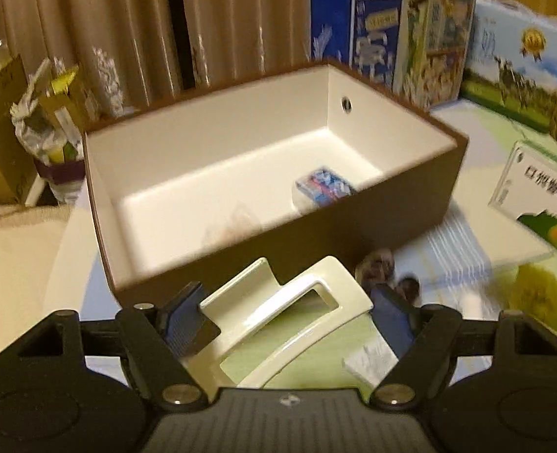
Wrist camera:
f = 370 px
From where the camera stands, is the spot at (x=202, y=168) or the small blue-and-white packet @ (x=325, y=186) closer? -> The small blue-and-white packet @ (x=325, y=186).
Okay, the brown storage box @ (x=278, y=203) versus the yellow packet @ (x=538, y=293): which one's closer to the camera? -> The yellow packet.
Depth of the spot at (x=43, y=9) from the viewer? Roughly is fine. -> 1109 mm.
Judging from the image, how far is the brown storage box @ (x=278, y=203) from the small blue-and-white packet @ (x=325, y=186)? Roughly is fine. -> 63 mm.
The spot at (x=368, y=107) closer than 200 mm to the lens? Answer yes or no. -> No.
Is the spot at (x=329, y=370) nearer to the point the photo was taken from than the spot at (x=436, y=126)? Answer yes or no. -> Yes.
